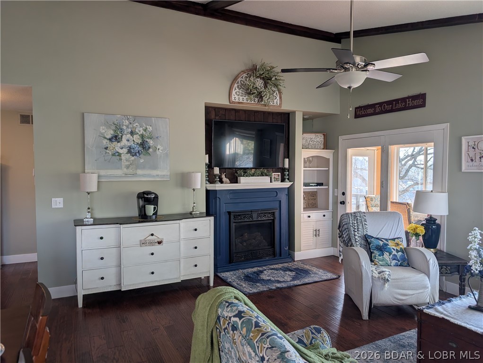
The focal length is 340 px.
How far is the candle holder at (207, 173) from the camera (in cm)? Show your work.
Edge pixels: (206, 163), (207, 184)
Physical size ≈ 31.5 cm
Apparent size = sqrt((207 - 206)^2 + (184 - 163)^2) = 21 px
Depth = focal length * physical size / apparent size = 340 * 31.5 / 21 = 510.0 cm
